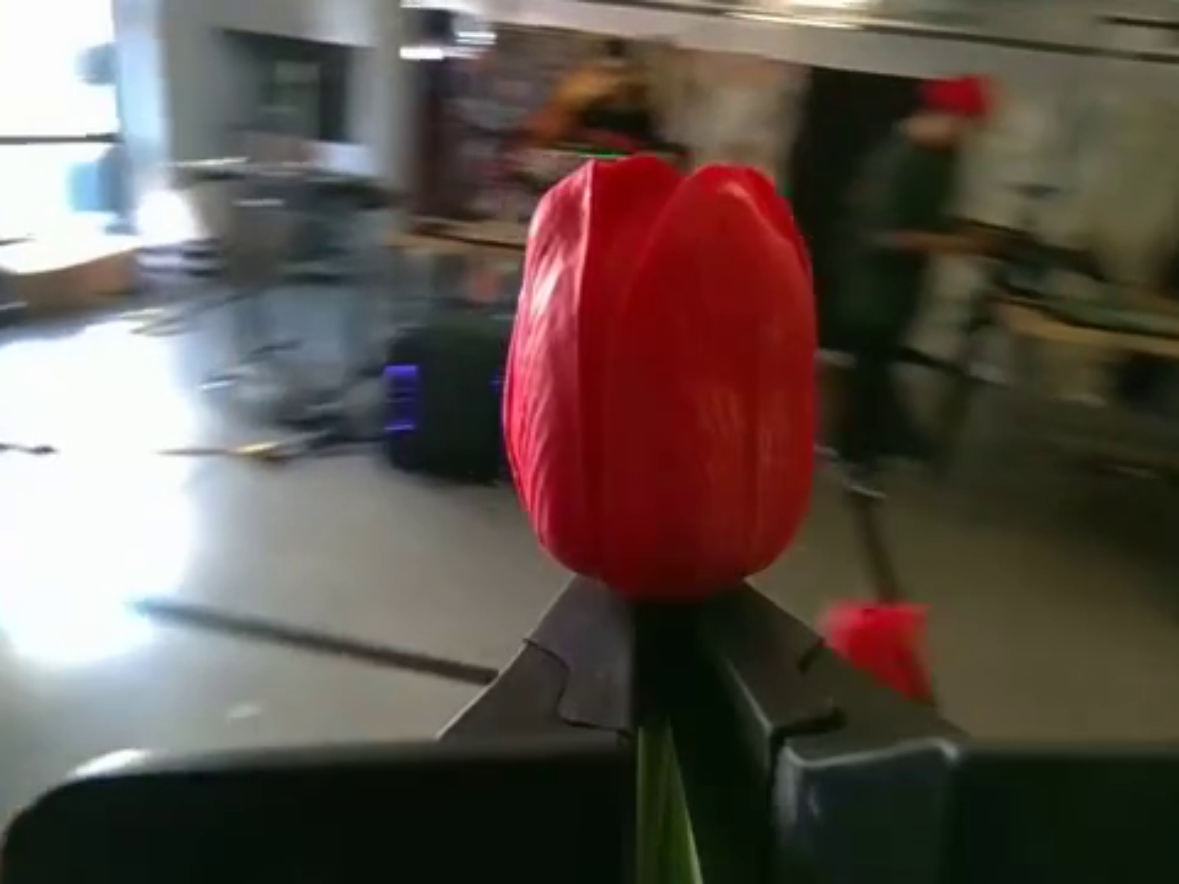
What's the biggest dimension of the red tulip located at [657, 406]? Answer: ~4.6cm
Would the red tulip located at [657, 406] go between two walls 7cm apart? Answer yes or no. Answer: yes
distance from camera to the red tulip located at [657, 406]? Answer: ~8.0cm
